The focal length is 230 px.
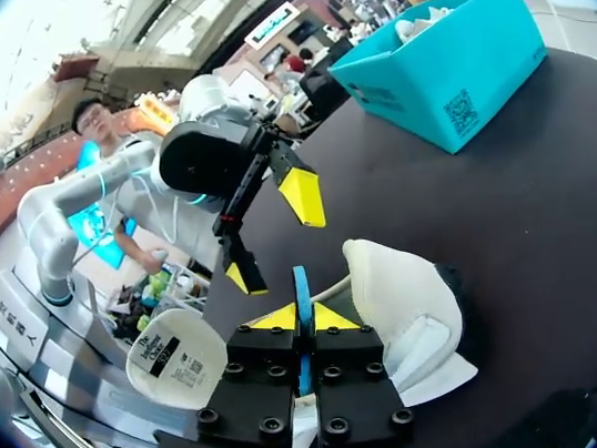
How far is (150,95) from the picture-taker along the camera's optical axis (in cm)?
414.1

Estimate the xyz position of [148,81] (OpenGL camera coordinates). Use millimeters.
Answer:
(-4227, 3905, -4584)

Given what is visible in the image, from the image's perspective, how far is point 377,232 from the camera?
26.6 cm

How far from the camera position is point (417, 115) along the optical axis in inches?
9.42

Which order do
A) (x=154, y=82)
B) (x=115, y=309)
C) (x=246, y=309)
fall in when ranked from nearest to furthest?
(x=246, y=309) < (x=115, y=309) < (x=154, y=82)

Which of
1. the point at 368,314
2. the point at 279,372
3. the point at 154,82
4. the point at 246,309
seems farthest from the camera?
the point at 154,82

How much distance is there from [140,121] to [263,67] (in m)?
3.828

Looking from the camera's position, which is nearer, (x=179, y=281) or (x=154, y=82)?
(x=179, y=281)

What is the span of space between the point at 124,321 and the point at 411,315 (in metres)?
2.511

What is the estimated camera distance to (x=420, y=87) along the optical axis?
0.182m

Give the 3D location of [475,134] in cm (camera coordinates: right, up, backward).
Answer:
(21.6, 10.8, -21.0)

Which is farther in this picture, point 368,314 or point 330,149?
point 330,149

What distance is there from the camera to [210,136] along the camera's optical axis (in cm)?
18.7

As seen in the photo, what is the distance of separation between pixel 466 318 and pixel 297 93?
104.97 inches

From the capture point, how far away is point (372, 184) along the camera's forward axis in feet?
1.083

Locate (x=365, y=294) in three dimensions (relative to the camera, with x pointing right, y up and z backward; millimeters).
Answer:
(28, -30, -92)

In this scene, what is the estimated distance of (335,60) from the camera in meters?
1.416

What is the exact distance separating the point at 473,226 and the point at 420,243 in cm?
5.8

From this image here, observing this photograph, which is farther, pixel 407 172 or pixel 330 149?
pixel 330 149

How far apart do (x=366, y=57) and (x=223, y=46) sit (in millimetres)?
7303

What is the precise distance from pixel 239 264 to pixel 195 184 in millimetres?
88

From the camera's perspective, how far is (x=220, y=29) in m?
4.832

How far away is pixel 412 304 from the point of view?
0.090m
